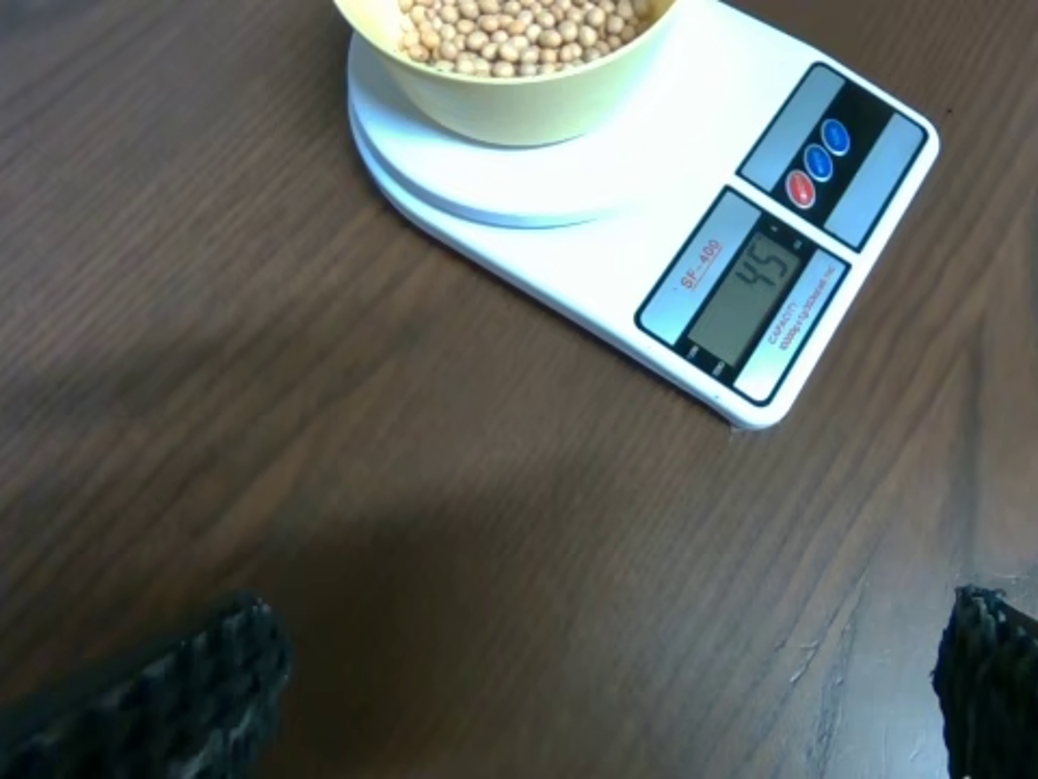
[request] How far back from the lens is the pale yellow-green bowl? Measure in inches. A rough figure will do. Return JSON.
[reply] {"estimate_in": 8}
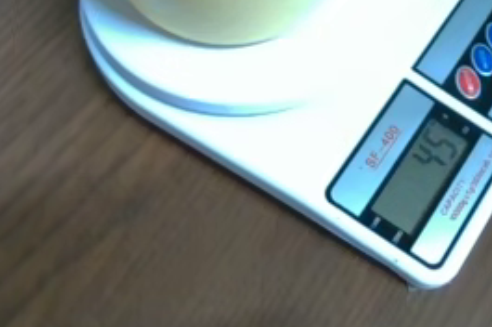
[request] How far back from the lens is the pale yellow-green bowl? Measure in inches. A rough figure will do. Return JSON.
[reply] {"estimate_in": 8}
